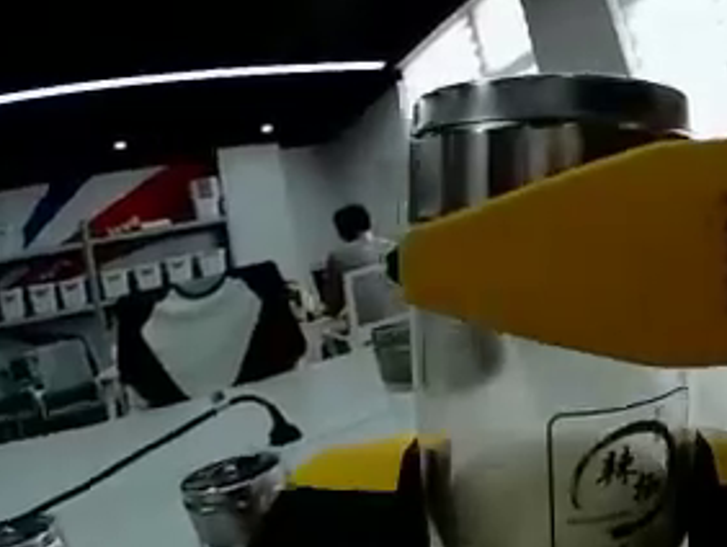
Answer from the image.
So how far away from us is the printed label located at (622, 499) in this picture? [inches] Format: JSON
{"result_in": 3}
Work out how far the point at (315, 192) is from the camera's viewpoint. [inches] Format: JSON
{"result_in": 218}
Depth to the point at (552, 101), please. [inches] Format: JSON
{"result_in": 3}
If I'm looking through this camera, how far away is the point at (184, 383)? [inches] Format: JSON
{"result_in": 47}
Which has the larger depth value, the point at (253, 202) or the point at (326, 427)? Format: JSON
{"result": "point at (253, 202)"}
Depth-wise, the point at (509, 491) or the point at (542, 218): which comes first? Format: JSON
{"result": "point at (542, 218)"}
